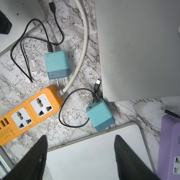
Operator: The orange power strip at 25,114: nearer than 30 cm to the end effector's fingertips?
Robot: Yes
